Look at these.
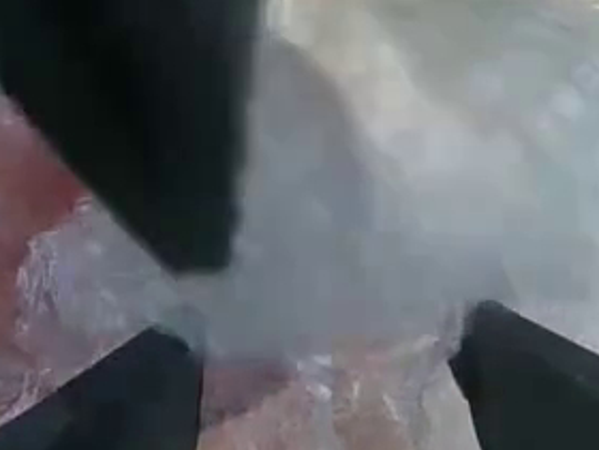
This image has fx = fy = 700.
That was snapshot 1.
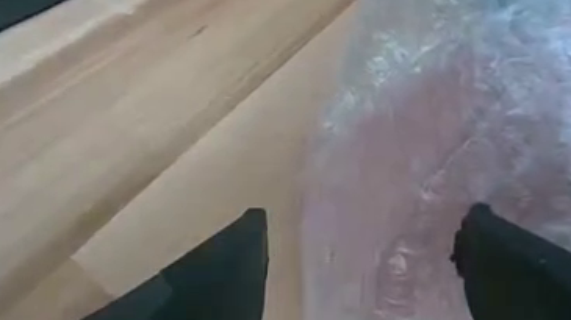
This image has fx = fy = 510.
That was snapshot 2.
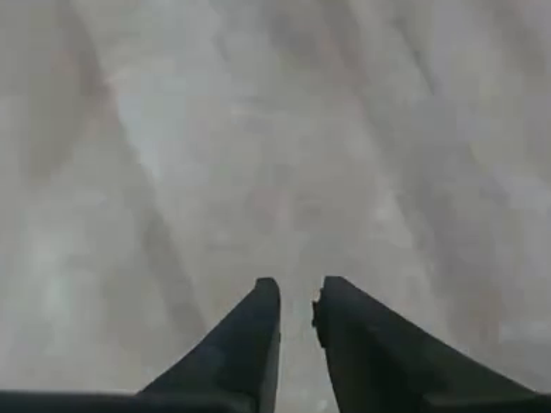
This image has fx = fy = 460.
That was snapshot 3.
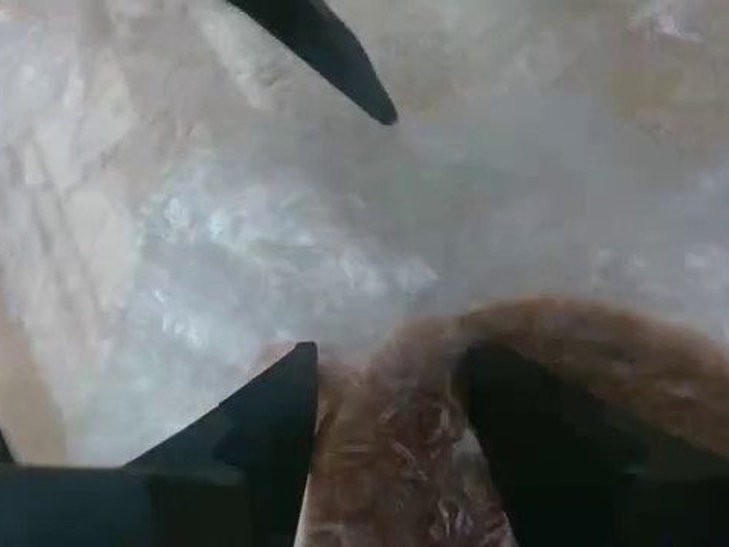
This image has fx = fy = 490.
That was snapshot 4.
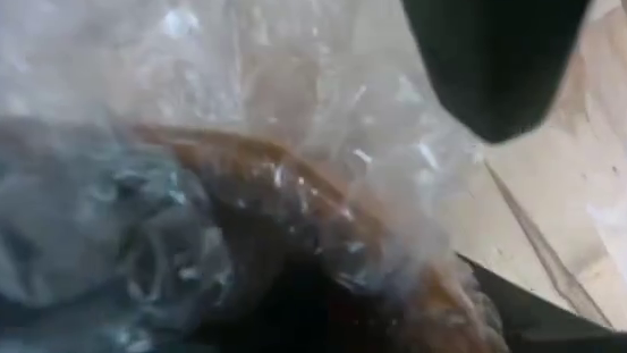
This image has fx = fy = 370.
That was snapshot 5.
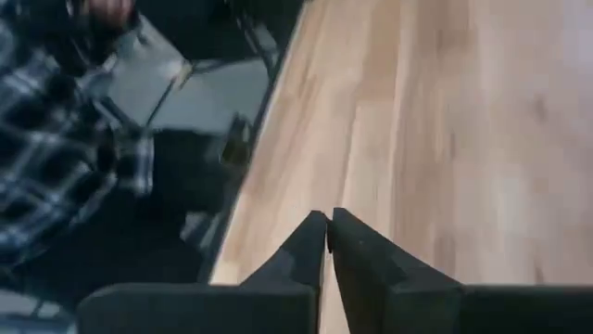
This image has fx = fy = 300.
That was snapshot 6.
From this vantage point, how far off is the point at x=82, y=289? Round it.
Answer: 43 centimetres
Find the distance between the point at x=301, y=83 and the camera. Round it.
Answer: 43 centimetres
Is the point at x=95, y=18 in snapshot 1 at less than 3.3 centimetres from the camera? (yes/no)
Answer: no
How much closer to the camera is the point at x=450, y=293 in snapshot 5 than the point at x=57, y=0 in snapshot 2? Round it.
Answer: 6 centimetres
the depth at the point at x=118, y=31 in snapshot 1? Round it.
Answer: 8 centimetres
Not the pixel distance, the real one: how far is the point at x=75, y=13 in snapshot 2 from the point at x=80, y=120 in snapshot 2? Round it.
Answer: 3 centimetres
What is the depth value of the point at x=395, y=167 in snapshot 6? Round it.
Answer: 29 centimetres
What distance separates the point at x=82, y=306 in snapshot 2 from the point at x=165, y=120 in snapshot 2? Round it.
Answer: 6 centimetres
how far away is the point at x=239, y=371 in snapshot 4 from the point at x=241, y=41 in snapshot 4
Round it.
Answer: 15 centimetres
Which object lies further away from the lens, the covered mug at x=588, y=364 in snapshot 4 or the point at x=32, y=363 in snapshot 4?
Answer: the point at x=32, y=363 in snapshot 4
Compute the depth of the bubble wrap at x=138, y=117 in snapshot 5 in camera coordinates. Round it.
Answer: 13 centimetres
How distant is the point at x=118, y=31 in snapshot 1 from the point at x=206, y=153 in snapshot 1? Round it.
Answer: 2 centimetres
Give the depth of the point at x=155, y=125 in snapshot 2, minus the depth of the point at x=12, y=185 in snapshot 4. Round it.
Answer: -9 centimetres
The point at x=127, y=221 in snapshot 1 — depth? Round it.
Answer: 10 centimetres
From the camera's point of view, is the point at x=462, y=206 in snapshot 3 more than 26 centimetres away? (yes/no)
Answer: no
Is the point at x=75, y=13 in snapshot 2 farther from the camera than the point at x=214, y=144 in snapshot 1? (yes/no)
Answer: yes
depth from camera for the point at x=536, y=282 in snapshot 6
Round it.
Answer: 20 centimetres
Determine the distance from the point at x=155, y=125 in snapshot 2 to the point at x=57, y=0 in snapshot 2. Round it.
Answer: 4 centimetres
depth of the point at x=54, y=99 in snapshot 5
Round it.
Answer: 13 centimetres
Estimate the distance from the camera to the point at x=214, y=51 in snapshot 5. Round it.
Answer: 13 centimetres
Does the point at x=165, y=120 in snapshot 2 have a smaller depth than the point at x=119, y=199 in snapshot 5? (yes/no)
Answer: no
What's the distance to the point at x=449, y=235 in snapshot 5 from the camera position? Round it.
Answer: 12 centimetres
